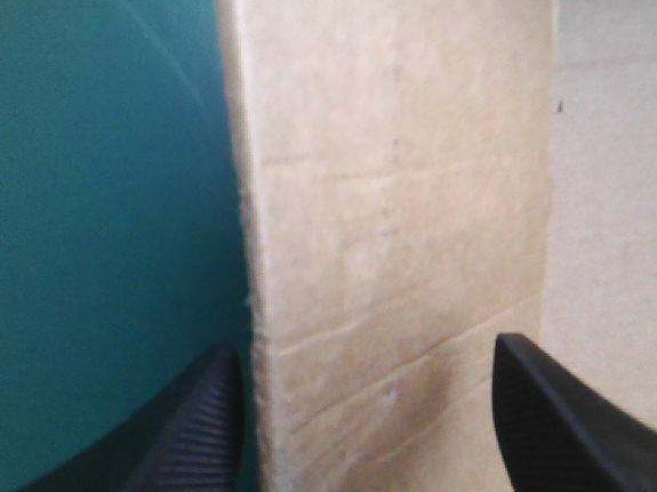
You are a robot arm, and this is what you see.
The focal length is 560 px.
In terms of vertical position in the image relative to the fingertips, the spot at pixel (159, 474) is further down.
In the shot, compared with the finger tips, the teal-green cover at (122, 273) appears higher.
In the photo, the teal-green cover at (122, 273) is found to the left of the gripper.
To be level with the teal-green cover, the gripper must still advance 82 mm.
